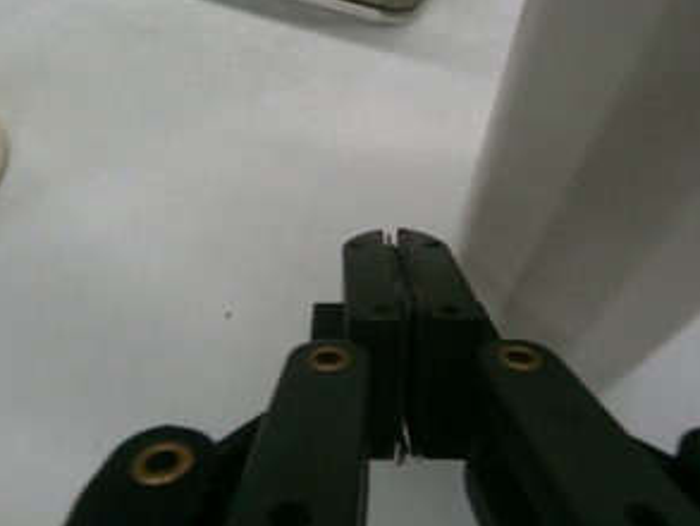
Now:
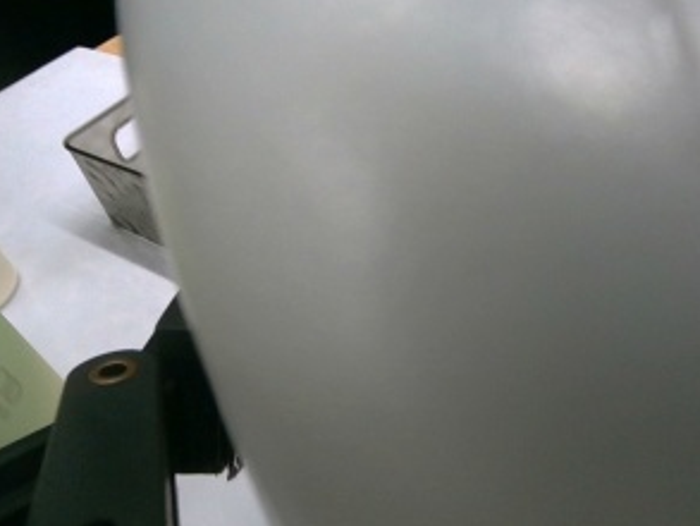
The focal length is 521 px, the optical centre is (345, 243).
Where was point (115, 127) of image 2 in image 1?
out of view
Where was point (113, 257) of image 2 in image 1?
out of view
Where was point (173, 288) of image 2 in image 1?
out of view
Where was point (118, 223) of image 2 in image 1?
out of view
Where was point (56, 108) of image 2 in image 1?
out of view
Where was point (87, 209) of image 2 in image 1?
out of view
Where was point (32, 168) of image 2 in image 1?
out of view
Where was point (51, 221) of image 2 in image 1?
out of view
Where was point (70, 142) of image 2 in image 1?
out of view
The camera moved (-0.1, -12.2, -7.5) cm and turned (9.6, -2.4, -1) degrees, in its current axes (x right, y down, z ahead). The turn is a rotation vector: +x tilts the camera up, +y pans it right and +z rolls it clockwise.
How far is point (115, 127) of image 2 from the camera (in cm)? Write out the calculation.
Match in image 1: out of view, so can't triangulate
Depth ~ 37.7 cm
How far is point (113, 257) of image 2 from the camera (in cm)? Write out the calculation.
Match in image 1: out of view, so can't triangulate
Depth ~ 37.4 cm
